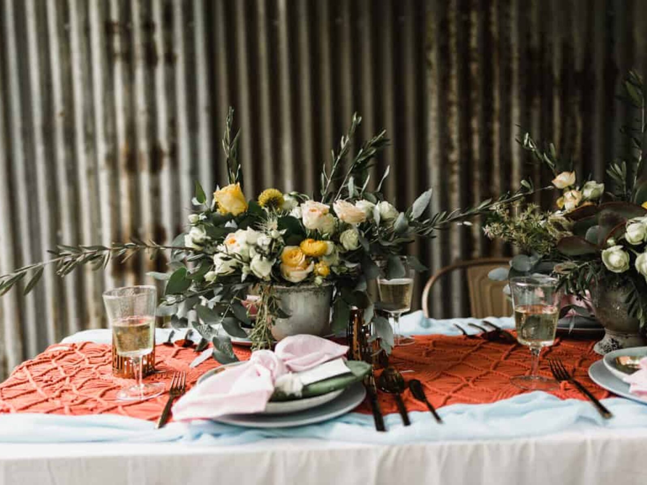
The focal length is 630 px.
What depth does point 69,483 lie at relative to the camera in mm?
988

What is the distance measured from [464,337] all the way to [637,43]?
201cm

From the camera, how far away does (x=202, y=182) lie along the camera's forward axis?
2.82m

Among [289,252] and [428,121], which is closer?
[289,252]

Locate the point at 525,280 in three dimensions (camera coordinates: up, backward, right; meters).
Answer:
(-0.08, -1.28, 0.40)

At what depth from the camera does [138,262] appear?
9.33ft

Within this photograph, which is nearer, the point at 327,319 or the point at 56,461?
the point at 56,461

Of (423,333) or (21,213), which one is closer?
(423,333)

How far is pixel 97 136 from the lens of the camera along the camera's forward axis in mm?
2767

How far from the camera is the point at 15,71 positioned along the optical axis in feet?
8.93

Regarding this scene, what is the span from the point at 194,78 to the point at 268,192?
59.7 inches

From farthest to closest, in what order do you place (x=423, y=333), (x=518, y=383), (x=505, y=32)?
(x=505, y=32) > (x=423, y=333) > (x=518, y=383)

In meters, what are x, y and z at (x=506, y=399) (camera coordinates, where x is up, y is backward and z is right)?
(-0.28, -1.14, 0.33)

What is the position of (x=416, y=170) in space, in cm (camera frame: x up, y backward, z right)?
(33, -289, 42)

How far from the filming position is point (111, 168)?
2.78 m

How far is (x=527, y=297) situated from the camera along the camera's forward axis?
1252 mm

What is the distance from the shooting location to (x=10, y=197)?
109 inches

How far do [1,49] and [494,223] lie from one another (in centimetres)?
231

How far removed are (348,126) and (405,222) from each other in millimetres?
1541

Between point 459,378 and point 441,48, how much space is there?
193 cm

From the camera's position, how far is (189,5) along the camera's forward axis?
8.94 feet

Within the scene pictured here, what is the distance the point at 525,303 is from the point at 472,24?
1.94 m

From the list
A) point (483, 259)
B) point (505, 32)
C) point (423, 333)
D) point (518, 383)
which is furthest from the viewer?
point (505, 32)
